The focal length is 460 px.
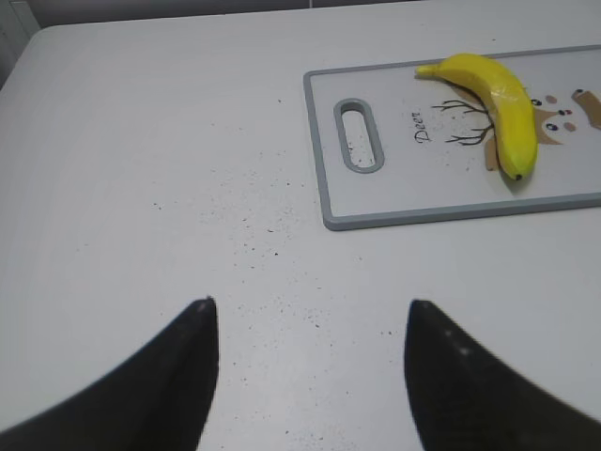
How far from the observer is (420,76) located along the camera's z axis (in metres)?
0.522

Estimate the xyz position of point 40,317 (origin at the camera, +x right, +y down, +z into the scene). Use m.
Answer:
(-0.205, 0.082, 0.363)

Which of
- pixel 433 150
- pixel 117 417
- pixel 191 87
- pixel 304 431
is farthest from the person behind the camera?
pixel 191 87

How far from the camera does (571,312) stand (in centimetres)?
34.8

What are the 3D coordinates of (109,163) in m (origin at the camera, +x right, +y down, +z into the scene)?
(-0.195, -0.049, 0.466)

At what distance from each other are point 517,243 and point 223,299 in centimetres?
24.7

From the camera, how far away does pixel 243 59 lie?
57.0cm

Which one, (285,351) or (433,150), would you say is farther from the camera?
(433,150)

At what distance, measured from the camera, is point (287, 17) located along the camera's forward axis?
0.626 m

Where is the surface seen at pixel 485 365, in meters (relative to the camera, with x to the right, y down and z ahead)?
(0.034, 0.029, 0.086)

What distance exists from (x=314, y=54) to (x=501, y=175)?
0.275m

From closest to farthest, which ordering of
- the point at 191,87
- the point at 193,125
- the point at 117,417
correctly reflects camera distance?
the point at 117,417, the point at 193,125, the point at 191,87

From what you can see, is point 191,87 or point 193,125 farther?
point 191,87

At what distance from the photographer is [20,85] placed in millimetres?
554

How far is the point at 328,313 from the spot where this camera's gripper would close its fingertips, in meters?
0.240

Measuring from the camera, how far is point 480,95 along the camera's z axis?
0.483m

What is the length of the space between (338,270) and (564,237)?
0.193m

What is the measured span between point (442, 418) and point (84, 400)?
69mm

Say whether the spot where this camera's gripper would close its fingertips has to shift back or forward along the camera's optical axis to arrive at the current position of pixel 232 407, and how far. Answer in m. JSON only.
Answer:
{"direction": "forward", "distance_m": 0.196}

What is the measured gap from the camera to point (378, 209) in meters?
0.409

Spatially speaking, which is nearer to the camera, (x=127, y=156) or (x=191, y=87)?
(x=127, y=156)

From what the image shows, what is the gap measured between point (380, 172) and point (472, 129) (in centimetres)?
11.1

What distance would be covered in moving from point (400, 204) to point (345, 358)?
148 mm

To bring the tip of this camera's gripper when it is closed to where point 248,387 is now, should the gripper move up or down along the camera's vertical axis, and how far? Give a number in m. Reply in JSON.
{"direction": "down", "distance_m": 0.090}

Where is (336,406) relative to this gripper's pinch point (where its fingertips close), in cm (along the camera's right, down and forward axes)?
(2.0, 9.9, 19.3)

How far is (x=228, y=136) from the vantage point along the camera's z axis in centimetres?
48.4

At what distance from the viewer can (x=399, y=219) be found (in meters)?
0.403
